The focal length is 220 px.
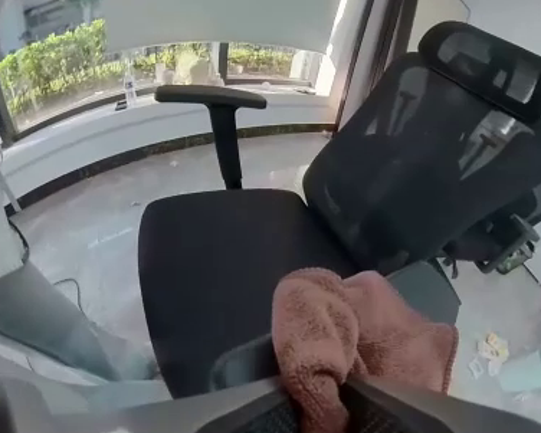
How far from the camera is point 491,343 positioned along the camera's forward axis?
0.646 metres

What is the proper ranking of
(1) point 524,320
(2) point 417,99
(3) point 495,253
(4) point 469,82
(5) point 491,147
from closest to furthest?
(5) point 491,147 → (4) point 469,82 → (2) point 417,99 → (3) point 495,253 → (1) point 524,320

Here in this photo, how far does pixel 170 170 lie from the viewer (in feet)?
5.135

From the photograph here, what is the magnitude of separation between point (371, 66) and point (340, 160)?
1.773 m

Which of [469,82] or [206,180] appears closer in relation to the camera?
[469,82]

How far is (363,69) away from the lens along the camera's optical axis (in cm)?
173.4

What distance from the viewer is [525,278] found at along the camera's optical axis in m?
0.986

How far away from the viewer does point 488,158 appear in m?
0.275

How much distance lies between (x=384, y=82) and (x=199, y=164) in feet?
4.499

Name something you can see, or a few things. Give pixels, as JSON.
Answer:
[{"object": "bunched pinkish-brown cloth", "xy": [347, 331]}]

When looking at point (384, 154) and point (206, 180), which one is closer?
point (384, 154)

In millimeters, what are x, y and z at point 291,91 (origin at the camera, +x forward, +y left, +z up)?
(1923, -137, 1131)

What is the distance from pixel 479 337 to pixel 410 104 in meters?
1.226

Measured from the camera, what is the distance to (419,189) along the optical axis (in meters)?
0.385

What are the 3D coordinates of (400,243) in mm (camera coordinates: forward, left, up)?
(406, -275, -51)

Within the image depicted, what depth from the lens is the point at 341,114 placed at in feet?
6.551

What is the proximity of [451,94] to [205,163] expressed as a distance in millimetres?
1537

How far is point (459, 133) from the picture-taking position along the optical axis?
12.90 inches
